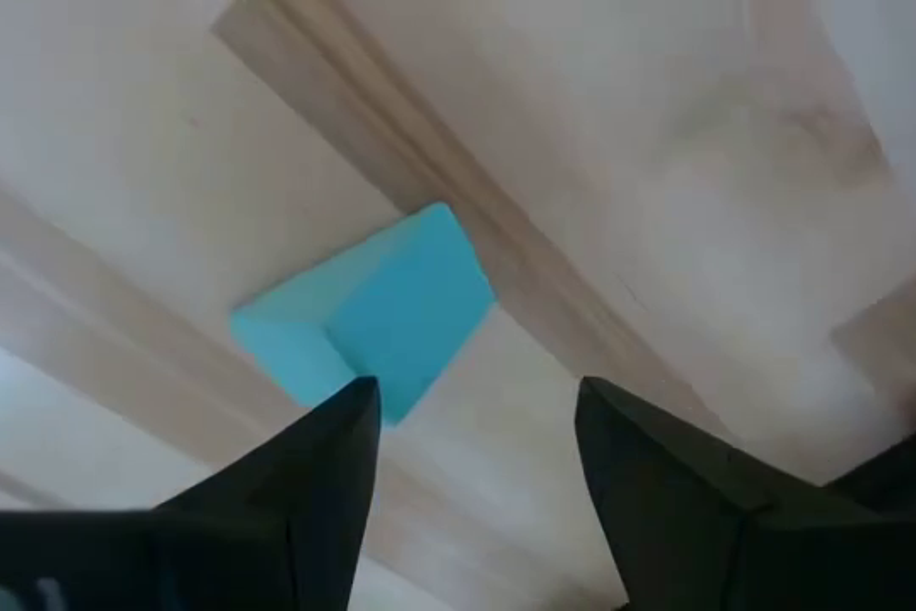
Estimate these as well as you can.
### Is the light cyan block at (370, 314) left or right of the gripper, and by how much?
It comes to 2 cm to the left.

